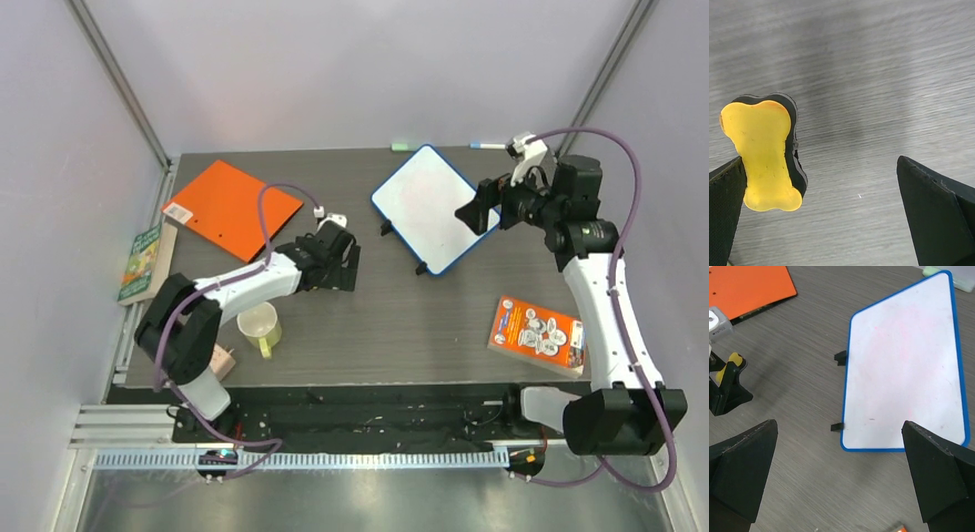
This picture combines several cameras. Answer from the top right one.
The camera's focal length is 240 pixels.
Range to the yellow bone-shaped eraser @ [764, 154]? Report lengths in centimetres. 13.2 cm
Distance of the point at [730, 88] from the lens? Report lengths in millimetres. 186 mm
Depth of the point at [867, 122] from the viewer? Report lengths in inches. 7.7 in
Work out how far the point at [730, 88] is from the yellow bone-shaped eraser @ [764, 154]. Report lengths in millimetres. 85 mm
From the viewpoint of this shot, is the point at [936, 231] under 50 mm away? No
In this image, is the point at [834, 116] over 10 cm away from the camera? Yes
